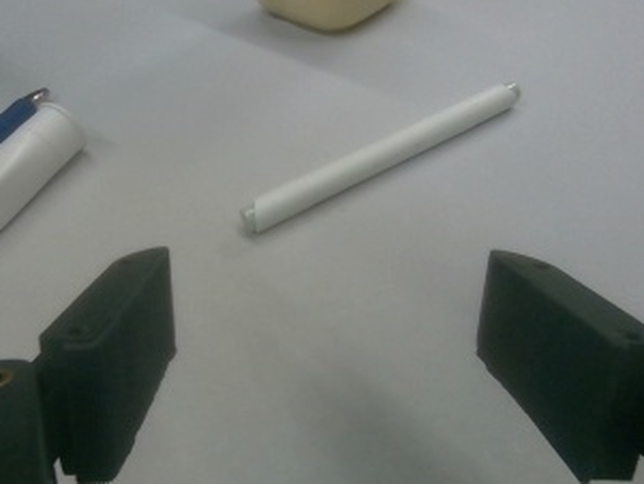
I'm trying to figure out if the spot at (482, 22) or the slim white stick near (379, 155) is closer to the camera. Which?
the slim white stick near (379, 155)
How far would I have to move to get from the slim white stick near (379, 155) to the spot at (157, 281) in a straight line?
approximately 5.3 in
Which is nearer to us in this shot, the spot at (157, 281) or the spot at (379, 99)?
the spot at (157, 281)
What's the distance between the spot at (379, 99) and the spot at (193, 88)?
approximately 4.1 in
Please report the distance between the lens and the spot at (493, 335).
approximately 3.9 in
